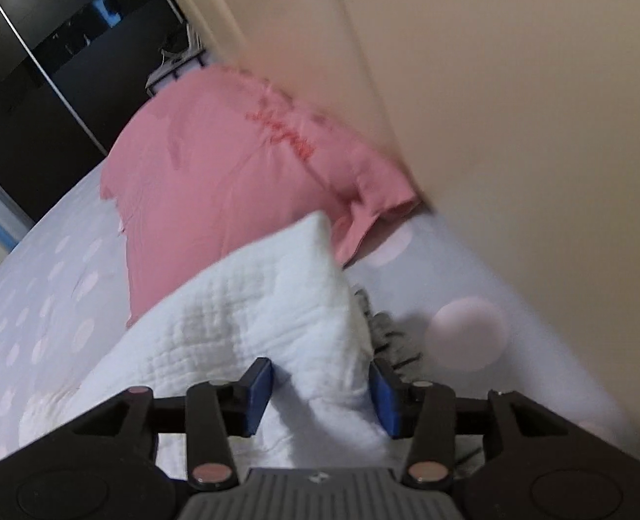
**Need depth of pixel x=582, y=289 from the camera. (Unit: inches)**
8.0 inches.

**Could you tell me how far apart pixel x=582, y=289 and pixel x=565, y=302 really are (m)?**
0.030 metres.

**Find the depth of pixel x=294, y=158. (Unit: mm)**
401 millimetres.

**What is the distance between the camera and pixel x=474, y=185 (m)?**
0.276 metres.

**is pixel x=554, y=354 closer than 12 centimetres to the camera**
Nope.

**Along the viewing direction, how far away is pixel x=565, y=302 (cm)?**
23.2 centimetres.

